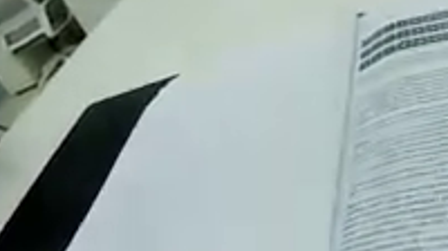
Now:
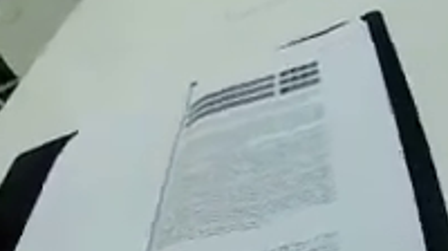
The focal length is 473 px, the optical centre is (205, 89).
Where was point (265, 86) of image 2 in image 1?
out of view
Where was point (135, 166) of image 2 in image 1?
[279, 123]
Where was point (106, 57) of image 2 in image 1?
out of view
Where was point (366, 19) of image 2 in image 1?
out of view
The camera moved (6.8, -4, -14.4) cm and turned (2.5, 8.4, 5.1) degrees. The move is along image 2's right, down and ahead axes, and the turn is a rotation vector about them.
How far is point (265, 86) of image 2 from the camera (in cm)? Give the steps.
Match in image 1: out of view, so can't triangulate
Depth ≈ 40.5 cm
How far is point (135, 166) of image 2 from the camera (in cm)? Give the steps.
Match in image 1: (279, 123)
Lens distortion: small
With the camera's turn undone = (279, 123) rotated by (-2.5, -8.4, -5.1) degrees = (213, 140)
Shift in x = 213 − 135 = 78 px
Pixels from centre = 213 − 205 = 8 px
Depth = (focal length × move right − pixels from centre × move ahead) ÷ shift = (473 × 6.8 − 8 × (-14.4)) ÷ 78 = (3216.4 − (-115.2)) ÷ 78 = 3331.6 ÷ 78 = 42.7 cm
